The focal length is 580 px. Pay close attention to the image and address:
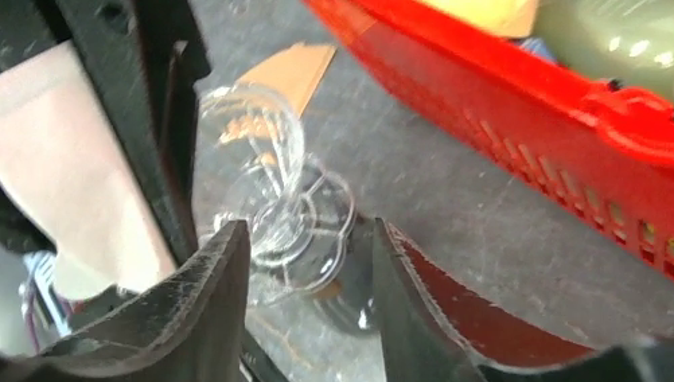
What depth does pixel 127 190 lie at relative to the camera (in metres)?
0.16

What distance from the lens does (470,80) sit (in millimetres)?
285

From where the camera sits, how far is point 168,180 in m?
0.17

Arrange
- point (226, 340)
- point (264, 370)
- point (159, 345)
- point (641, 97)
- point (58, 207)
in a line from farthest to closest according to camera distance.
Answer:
point (264, 370)
point (641, 97)
point (58, 207)
point (226, 340)
point (159, 345)

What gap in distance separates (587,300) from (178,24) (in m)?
0.32

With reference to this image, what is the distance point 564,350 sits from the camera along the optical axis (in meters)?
0.07

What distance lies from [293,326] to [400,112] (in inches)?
8.06

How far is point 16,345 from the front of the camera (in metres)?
0.59

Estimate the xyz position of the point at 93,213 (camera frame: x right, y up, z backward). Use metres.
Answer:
(-0.068, -0.006, -0.160)

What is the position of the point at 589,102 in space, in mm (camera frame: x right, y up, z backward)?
(78, 27, -180)

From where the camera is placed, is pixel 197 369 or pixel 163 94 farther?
pixel 163 94

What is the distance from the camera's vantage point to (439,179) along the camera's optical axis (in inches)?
18.53

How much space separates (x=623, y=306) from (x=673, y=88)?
5.52 inches

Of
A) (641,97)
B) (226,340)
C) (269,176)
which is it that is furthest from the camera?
(269,176)

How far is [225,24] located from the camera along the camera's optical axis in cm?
67.2

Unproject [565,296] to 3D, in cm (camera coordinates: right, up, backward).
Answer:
(15.2, -7.0, -39.5)

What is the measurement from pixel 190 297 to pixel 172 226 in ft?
0.27

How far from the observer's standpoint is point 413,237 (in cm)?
45.9

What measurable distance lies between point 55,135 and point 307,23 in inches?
19.30

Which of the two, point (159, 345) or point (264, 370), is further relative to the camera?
point (264, 370)

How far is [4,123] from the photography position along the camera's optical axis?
0.15 m

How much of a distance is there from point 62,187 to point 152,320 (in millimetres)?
89

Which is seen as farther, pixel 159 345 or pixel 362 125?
pixel 362 125
